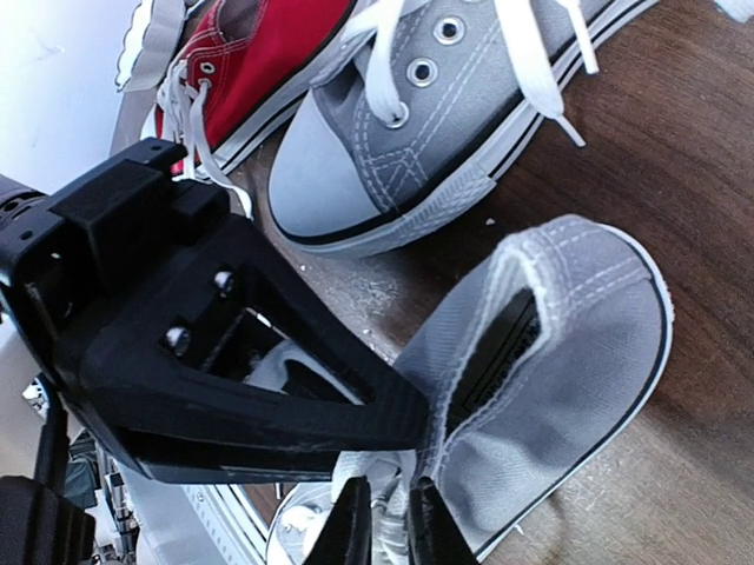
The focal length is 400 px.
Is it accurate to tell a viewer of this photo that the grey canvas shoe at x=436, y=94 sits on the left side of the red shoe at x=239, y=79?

No.

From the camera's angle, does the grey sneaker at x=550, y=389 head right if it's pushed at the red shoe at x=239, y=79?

No.

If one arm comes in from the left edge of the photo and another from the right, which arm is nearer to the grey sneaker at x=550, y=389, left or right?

Right.

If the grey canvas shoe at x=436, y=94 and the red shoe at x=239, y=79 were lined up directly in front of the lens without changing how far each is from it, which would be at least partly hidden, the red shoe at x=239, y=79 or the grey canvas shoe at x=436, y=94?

The red shoe.

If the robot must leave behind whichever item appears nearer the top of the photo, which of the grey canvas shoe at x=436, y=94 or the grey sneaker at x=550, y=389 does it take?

The grey sneaker.

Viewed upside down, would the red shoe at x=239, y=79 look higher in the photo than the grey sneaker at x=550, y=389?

No.

